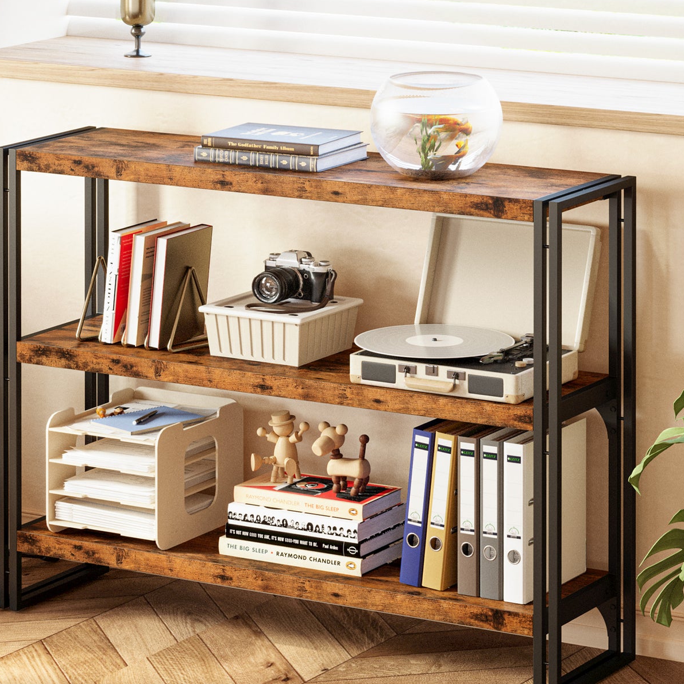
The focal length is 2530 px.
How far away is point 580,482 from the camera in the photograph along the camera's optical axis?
16.2ft

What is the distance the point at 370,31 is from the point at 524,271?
0.93m

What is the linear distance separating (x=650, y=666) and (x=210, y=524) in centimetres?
102

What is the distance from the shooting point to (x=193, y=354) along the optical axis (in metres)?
5.06

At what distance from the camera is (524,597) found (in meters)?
4.68

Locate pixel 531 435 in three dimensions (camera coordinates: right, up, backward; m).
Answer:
(0.36, -0.18, -4.78)

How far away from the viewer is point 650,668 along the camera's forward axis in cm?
499

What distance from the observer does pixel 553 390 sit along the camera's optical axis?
14.4ft

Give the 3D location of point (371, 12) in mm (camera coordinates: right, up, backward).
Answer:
(67, 734, -5637)

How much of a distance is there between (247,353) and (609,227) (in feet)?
2.50

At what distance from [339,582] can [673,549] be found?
0.65 m

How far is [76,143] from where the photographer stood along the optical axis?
5177mm

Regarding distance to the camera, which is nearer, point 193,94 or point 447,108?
point 447,108

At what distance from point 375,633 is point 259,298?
764 millimetres

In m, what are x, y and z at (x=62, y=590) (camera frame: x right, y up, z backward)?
(-0.62, -0.55, -5.60)

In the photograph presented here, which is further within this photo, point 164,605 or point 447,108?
point 164,605

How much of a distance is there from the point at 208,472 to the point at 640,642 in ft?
3.33

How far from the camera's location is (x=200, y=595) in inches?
220

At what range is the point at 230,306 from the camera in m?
5.06

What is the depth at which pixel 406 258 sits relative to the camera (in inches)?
206
